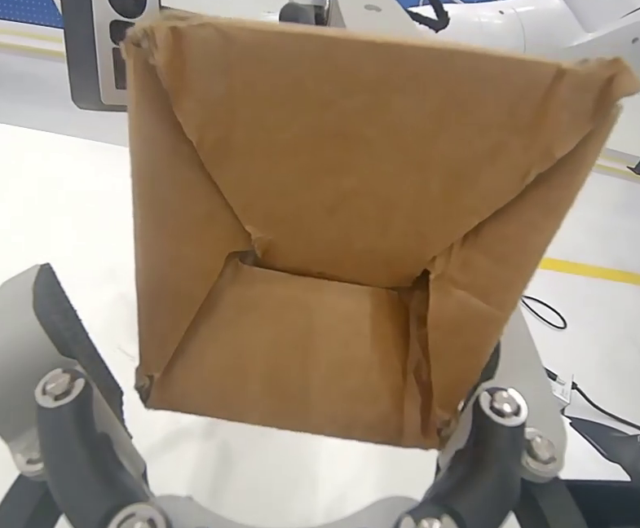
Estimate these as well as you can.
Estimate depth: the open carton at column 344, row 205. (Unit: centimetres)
8.2 centimeters

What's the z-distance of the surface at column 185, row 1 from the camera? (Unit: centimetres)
238.2 centimeters

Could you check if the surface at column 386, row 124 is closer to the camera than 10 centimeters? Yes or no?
yes

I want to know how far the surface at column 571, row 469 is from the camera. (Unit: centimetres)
61.3 centimeters

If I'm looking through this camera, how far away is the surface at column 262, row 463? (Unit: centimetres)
26.0 centimeters

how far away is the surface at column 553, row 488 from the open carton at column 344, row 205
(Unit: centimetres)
7.2 centimeters

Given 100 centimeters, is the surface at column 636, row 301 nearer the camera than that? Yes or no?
no

